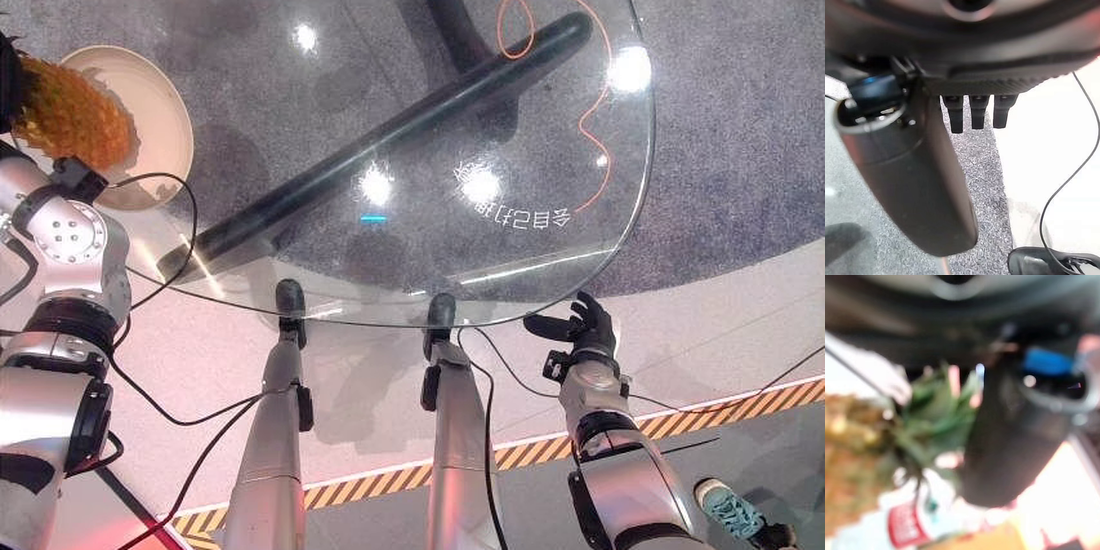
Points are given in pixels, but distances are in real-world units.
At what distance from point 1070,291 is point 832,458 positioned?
0.09 meters

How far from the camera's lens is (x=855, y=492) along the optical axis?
0.171 feet

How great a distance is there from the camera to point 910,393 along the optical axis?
0.195ft

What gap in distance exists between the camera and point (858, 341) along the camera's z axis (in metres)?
0.06

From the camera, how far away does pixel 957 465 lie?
6.0 cm

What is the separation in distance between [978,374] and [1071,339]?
0.03m

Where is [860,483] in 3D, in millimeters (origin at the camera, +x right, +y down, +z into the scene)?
(-32, 22, 53)

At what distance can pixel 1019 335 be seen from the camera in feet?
0.18

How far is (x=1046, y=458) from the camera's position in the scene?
0.06m

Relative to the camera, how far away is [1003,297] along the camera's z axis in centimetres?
5.1

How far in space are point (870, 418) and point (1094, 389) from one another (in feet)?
0.24

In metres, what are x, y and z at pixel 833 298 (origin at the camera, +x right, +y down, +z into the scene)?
(-0.033, -0.029, 0.044)

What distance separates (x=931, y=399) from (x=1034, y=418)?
1.32 inches

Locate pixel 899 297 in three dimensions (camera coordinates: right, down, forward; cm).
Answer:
(-1.6, -2.9, 4.4)

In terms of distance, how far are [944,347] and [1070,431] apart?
47 millimetres

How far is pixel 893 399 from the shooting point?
0.199 feet

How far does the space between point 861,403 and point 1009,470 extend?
0.06 m

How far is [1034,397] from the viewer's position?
4.6 cm
